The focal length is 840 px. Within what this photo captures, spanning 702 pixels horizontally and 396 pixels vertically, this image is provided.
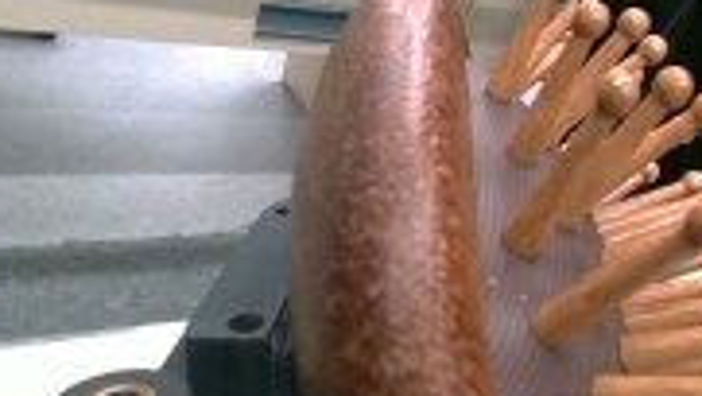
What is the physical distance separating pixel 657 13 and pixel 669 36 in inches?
1.67

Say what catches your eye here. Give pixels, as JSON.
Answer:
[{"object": "hairbrush", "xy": [416, 335]}]

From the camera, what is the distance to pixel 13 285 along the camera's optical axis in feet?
4.168

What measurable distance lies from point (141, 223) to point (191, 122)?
39.8 cm

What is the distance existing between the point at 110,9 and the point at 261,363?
1.292 metres

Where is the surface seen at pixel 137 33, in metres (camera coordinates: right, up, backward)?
(-0.318, 0.251, -1.327)

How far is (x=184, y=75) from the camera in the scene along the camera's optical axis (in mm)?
1981

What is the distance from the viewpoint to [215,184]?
1638 mm

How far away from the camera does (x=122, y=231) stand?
4.724 ft

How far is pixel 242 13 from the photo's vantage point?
1.372m

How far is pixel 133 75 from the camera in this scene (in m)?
1.916

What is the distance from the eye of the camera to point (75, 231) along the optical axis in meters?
1.408

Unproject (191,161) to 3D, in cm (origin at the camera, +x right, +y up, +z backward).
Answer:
(-30.2, 7.2, -168.8)

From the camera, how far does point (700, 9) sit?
125.6 centimetres
